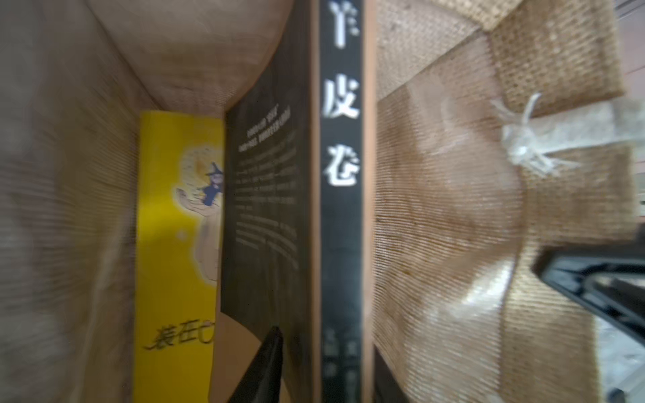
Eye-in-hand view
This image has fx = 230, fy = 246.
Along the tool axis, the yellow book at [175, 244] sits beyond the tool tip by 3.6 in.
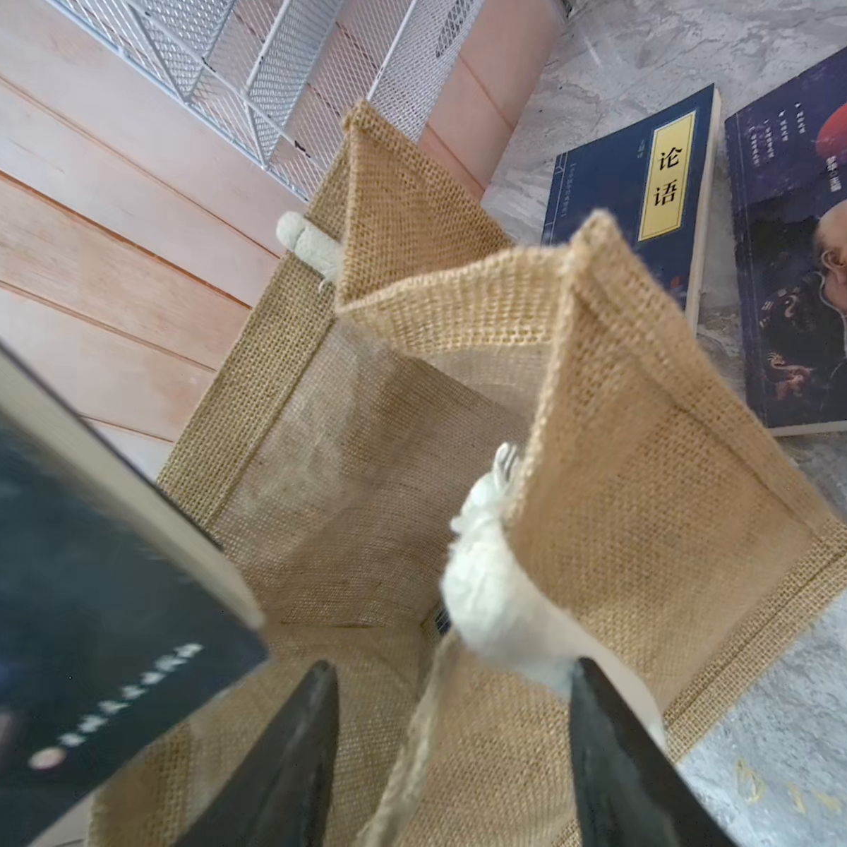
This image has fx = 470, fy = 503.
Along the tool axis, the navy paperback at [634, 197] sits beyond the tool tip by 12.9 in.
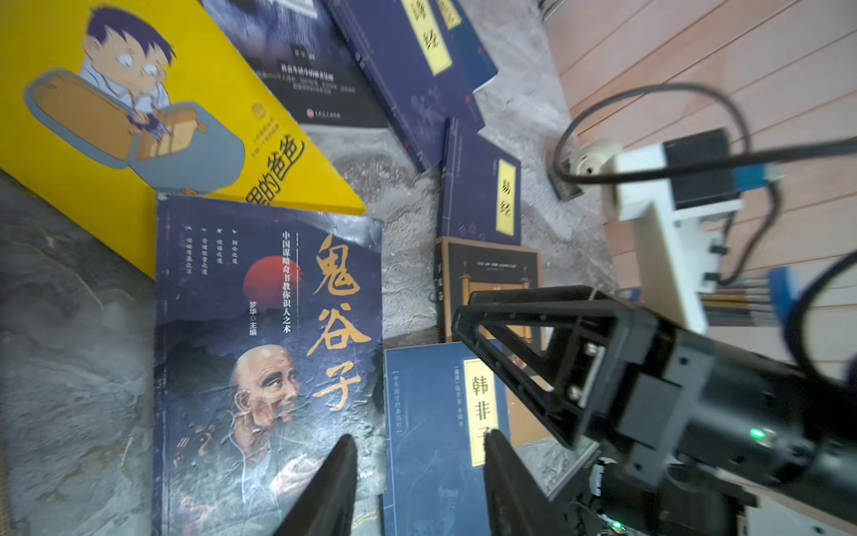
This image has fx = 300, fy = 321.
Along the tool axis, the blue book at [426, 417] sits beyond the tool tip by 5.0 in.
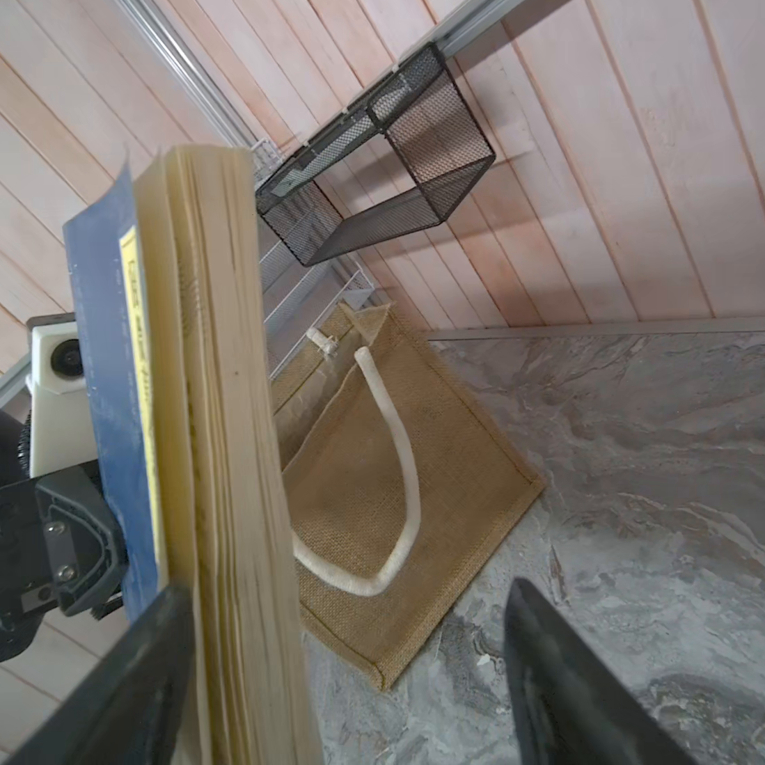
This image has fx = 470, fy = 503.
Along the tool axis, the tan canvas bag at [431, 480] sits beyond the tool tip by 11.3 in.
